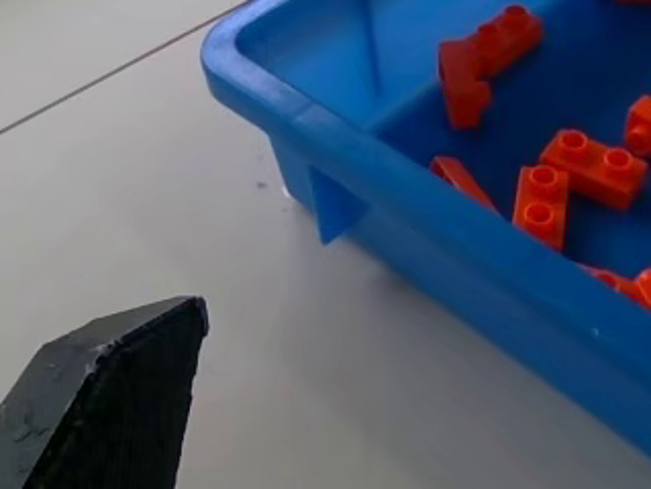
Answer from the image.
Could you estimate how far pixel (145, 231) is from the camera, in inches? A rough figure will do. Around 10in.
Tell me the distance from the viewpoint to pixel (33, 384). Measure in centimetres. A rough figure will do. Around 7cm.
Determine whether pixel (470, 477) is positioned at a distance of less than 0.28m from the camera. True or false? True.
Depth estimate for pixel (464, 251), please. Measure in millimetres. Around 165mm.
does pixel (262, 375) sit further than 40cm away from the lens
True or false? False.
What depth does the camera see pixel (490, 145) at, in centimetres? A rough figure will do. Around 26cm.
